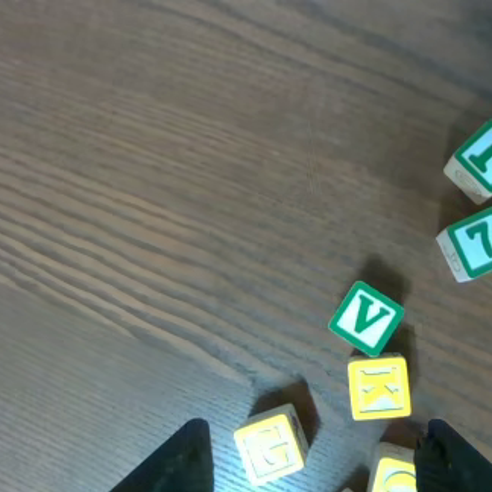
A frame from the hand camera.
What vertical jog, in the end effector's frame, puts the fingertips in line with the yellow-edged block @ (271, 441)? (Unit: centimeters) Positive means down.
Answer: +11.9
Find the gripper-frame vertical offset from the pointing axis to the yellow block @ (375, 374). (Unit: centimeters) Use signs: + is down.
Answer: +8.6
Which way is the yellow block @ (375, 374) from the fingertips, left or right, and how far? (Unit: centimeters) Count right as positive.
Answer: +3.4
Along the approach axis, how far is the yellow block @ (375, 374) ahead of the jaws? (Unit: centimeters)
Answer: 13.5
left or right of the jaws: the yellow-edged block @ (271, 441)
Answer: left
